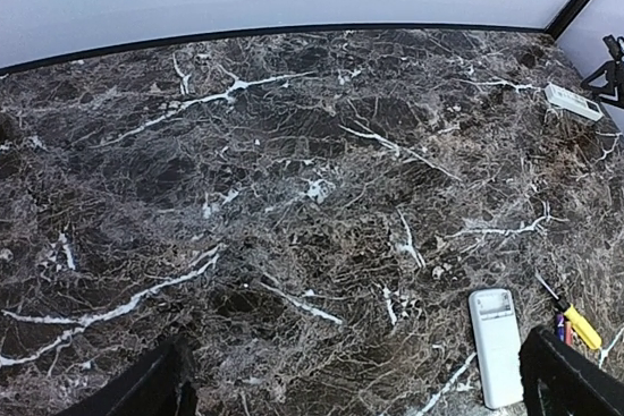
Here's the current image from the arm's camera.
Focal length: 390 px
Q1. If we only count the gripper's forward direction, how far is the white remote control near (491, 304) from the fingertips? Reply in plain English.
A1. Only counting the approach direction, the white remote control near (491, 304) is forward of the fingertip plane by 22.3cm.

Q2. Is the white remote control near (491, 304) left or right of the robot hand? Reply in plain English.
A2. Compared with the jaws, the white remote control near (491, 304) is off to the right.

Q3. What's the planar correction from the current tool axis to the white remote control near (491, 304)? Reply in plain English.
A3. To center the white remote control near (491, 304) on the tool axis, the gripper moves 15.2cm to the right and 22.2cm down.

